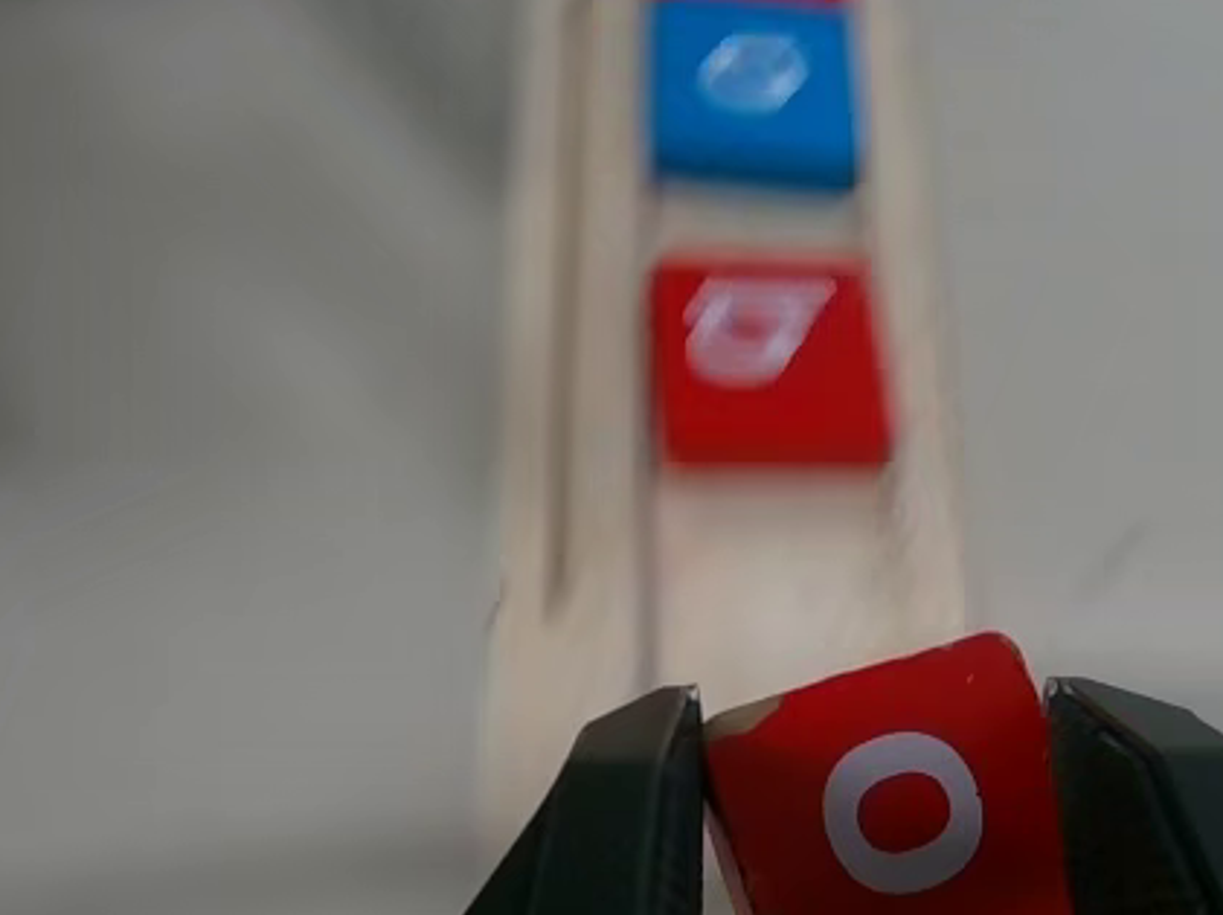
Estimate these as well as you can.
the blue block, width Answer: The width across the blue block works out to 0.030 m.
